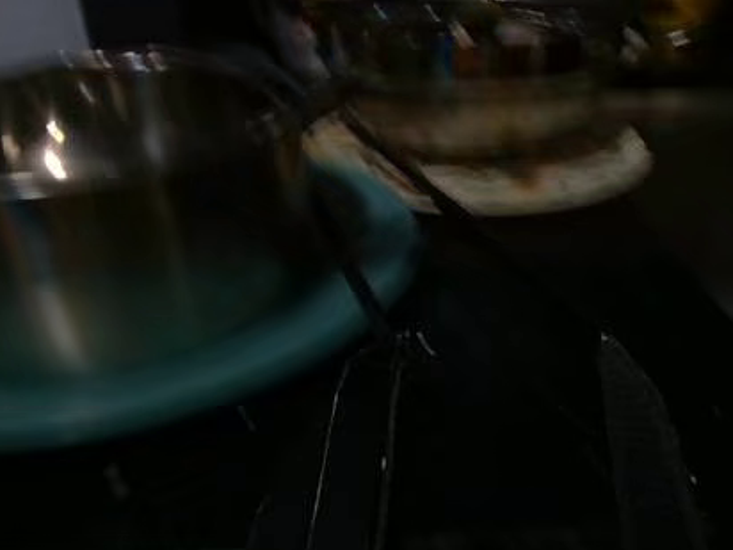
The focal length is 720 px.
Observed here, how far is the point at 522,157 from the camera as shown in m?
0.375

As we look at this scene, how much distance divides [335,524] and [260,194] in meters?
0.185

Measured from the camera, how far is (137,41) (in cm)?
48.2

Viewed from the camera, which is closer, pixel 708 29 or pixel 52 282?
pixel 52 282

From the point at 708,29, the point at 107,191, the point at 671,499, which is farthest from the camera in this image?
the point at 708,29

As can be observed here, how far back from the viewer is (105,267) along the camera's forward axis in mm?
220

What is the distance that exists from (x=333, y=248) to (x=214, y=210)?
0.213ft

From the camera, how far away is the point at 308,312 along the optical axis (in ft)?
0.829

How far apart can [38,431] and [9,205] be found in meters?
0.060

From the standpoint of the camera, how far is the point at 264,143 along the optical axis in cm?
24.1

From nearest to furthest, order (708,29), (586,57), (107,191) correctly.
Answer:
1. (107,191)
2. (586,57)
3. (708,29)

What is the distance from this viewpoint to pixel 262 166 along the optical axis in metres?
0.244

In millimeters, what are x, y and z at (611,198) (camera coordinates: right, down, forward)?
(116, -36, 335)

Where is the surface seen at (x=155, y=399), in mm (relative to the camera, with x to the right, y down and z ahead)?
(-57, 34, 210)

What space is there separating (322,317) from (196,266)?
0.043 m

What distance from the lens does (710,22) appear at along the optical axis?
1.951 ft

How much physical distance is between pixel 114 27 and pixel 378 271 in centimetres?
29.5

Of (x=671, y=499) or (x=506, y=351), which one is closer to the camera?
(x=671, y=499)

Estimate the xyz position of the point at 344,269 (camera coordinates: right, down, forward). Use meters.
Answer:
(-0.008, -0.002, 0.277)

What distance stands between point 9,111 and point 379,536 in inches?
11.48

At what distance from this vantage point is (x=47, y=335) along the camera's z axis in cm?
22.5

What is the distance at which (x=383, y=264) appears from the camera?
0.895 ft

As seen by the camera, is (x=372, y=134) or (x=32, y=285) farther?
(x=372, y=134)
